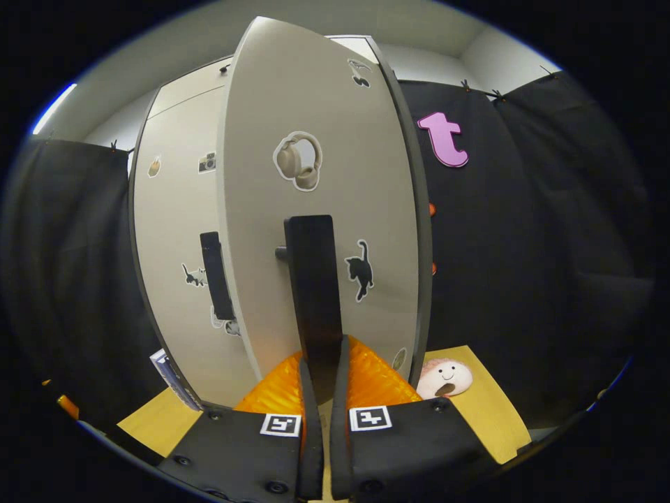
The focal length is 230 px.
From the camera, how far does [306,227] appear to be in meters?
0.111

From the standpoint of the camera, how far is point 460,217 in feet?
1.471

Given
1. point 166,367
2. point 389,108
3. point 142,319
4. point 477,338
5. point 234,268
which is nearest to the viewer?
point 234,268

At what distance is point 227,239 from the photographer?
0.098 m

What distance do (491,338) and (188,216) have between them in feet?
2.517

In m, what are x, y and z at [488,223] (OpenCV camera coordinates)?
(0.386, -0.082, 0.457)

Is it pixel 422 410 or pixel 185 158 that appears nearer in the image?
pixel 422 410

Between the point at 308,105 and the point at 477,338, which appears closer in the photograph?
the point at 308,105

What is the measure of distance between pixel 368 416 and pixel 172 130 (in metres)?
0.319

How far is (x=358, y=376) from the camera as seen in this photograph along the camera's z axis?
0.319 ft

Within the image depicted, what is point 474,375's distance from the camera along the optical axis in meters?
0.305

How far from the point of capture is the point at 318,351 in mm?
119

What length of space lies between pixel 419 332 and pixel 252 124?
233 millimetres

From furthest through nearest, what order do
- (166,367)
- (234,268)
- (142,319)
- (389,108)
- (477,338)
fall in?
(477,338) > (142,319) > (166,367) > (389,108) > (234,268)

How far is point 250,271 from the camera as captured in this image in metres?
0.106

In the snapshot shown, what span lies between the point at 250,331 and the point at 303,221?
0.072m

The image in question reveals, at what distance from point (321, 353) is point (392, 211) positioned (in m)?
0.130

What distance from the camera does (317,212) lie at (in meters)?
0.132

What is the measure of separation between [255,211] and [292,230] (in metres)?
0.023

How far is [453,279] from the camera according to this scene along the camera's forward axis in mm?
465

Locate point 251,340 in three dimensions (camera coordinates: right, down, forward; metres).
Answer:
(-0.045, 0.055, 0.106)

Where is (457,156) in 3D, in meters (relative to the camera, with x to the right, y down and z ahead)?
(0.290, -0.252, 0.422)

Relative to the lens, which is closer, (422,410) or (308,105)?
(422,410)
